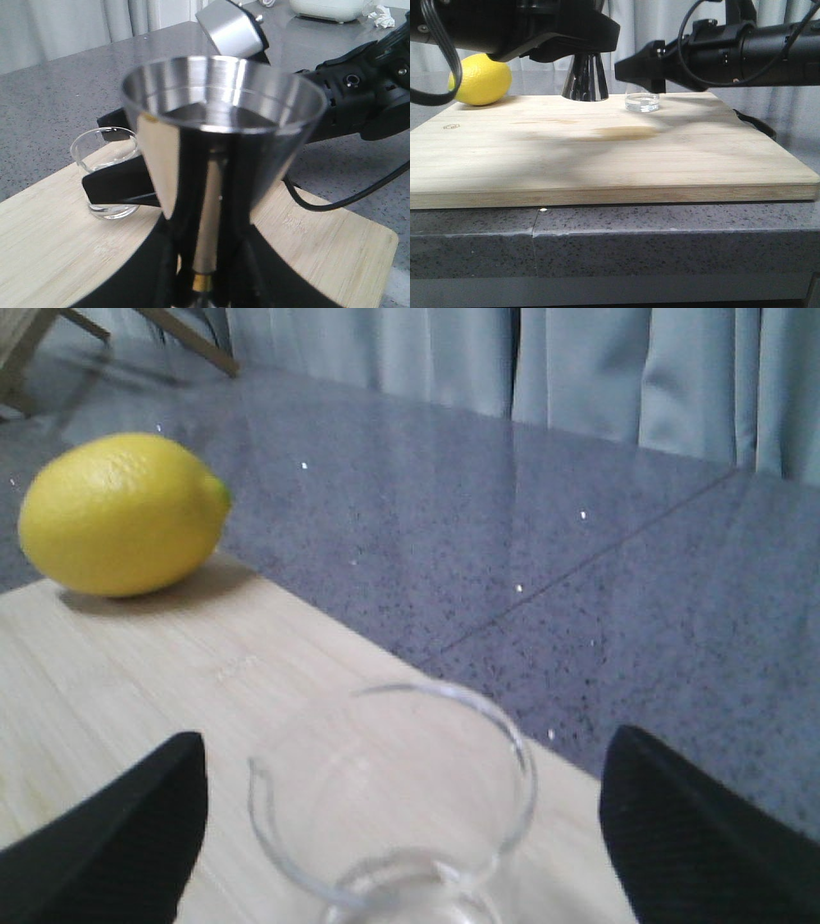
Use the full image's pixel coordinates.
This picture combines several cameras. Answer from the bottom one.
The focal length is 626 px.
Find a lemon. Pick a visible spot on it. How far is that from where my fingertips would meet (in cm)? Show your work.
Where the fingertips would meet: pixel (418, 772), depth ≈ 11.7 cm
Lemon: pixel (122, 514), depth ≈ 24.3 cm
Ahead = object depth − fingertip depth = 24.3 − 11.7 = 12.6 cm
Right of the fingertips ≈ -11.3 cm
Down from the fingertips ≈ -6.6 cm
Straight-line distance = √(ahead² + right² + down²) = √(12.6² + (-11.3)² + (-6.6)²) = 18.2 cm
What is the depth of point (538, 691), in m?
0.240
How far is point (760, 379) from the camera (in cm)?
39.7
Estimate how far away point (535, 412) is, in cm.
54.2
